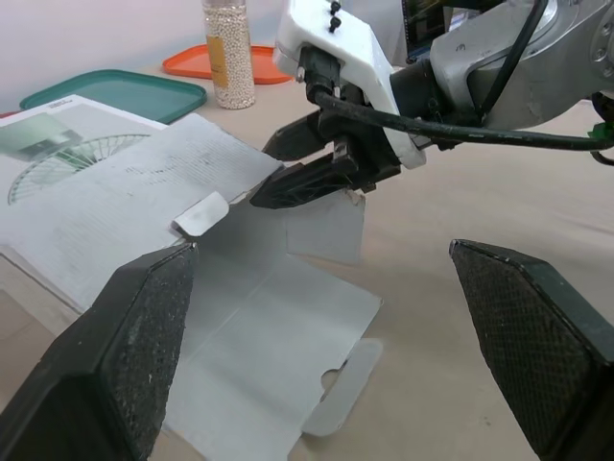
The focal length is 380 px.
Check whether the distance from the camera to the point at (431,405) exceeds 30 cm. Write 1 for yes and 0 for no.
0
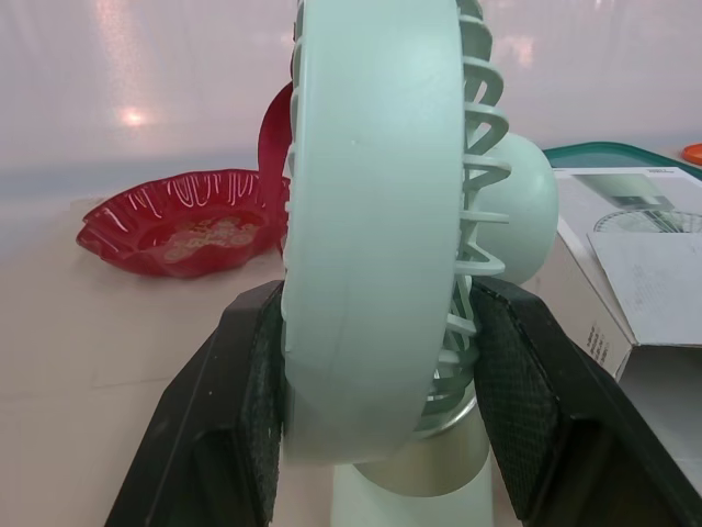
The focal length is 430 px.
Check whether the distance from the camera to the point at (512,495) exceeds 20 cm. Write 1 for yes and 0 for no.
0
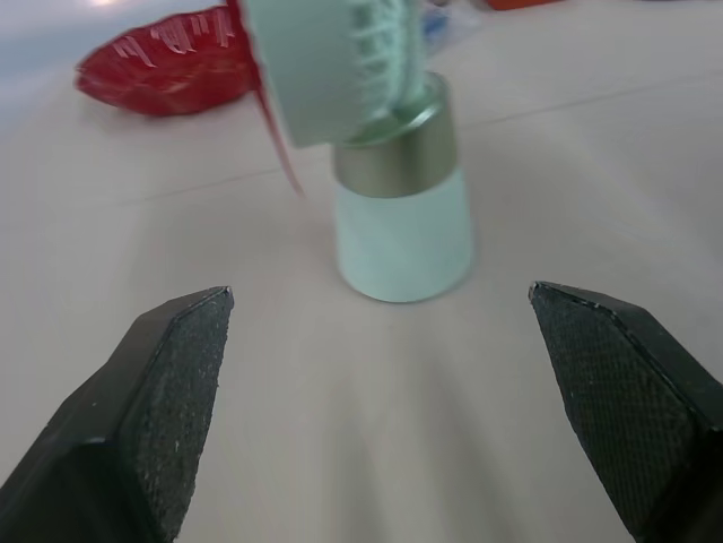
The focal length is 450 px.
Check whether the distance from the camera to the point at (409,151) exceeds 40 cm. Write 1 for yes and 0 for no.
0
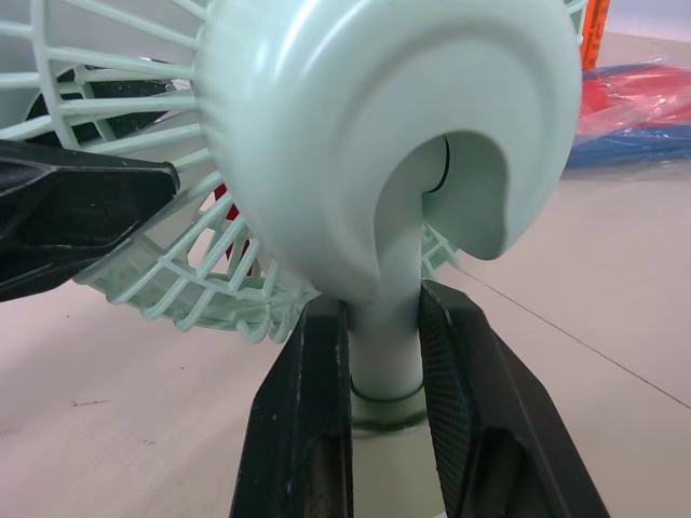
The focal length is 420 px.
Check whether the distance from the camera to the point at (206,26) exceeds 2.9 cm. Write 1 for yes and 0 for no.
1
